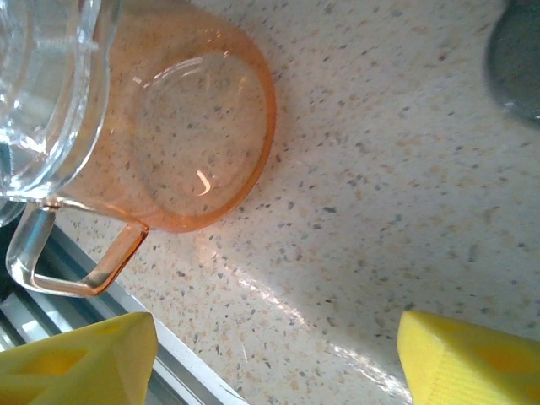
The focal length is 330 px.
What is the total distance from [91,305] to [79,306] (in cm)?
1.1

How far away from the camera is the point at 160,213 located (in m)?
0.170

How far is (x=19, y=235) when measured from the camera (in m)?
0.110

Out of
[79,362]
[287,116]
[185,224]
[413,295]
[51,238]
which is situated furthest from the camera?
[51,238]

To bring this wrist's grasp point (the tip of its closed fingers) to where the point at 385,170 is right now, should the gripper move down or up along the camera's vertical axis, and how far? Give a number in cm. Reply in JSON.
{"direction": "up", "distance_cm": 4.9}

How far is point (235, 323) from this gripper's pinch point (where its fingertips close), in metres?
0.069

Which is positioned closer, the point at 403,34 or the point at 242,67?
the point at 403,34

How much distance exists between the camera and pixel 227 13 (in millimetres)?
169

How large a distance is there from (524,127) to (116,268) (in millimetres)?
167

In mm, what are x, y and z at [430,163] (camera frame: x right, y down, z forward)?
(60, -16, 124)

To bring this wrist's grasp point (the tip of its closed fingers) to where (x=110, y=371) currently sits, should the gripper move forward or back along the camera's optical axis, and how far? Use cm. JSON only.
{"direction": "back", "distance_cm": 2.4}

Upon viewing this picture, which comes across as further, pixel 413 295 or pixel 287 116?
pixel 287 116

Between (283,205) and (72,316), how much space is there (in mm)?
161

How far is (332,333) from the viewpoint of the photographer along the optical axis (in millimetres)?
136

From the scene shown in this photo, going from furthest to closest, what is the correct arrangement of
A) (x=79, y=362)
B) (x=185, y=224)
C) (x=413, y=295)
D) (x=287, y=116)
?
(x=185, y=224) → (x=287, y=116) → (x=413, y=295) → (x=79, y=362)

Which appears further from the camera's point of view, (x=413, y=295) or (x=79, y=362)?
(x=413, y=295)

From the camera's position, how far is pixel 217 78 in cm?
16.7

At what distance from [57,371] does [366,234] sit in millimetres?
107

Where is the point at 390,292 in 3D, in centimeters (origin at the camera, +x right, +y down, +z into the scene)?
(4.6, 3.3, 12.7)

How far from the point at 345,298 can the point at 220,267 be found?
62mm

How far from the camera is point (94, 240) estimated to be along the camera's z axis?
20.3cm

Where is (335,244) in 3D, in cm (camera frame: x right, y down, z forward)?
(2.7, 1.6, 13.8)

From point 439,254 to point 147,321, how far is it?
0.101 m

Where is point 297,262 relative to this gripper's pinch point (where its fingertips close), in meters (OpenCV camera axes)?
(0.010, -0.010, 0.051)

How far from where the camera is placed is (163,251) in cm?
17.8

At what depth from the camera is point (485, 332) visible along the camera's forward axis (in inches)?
2.93

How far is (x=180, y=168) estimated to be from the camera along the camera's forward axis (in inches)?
6.81
